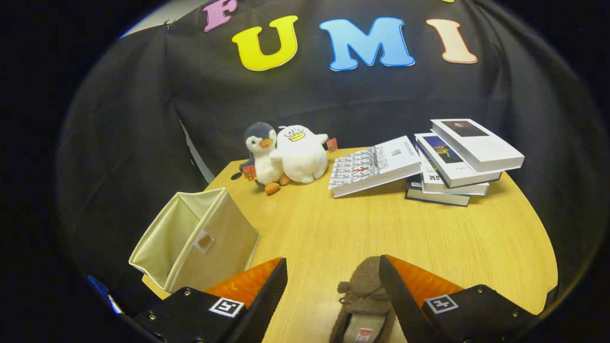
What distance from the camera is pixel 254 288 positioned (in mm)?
91

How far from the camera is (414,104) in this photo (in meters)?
0.666

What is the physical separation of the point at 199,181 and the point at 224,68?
0.787 m

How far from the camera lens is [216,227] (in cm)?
31.5

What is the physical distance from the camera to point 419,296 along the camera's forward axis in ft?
0.214

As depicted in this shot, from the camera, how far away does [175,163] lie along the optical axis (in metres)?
0.923

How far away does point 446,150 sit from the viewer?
0.381 m

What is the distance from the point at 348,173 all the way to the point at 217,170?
3.094 feet

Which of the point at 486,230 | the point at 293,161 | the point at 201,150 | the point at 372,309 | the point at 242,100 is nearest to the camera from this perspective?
the point at 372,309

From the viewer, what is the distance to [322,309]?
0.826ft

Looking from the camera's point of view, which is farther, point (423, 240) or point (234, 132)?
point (234, 132)

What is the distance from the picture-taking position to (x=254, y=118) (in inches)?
34.87

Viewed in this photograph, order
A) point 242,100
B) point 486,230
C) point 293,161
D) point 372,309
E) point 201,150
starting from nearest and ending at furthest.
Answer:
point 372,309 → point 486,230 → point 293,161 → point 242,100 → point 201,150

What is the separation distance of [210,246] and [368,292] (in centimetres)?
27.3

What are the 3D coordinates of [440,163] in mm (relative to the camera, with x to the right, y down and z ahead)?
(295, -26, 344)

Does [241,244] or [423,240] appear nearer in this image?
[423,240]

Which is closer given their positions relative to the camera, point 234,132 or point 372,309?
point 372,309

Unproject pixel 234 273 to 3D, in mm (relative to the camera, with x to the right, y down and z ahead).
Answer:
(-158, 239, 328)

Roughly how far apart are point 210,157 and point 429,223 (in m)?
1.167

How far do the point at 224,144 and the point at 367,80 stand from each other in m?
0.810

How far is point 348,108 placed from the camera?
76.3 centimetres

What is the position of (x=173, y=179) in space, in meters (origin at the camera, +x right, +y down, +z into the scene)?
(-0.762, 0.033, 0.907)

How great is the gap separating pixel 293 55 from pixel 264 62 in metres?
0.135
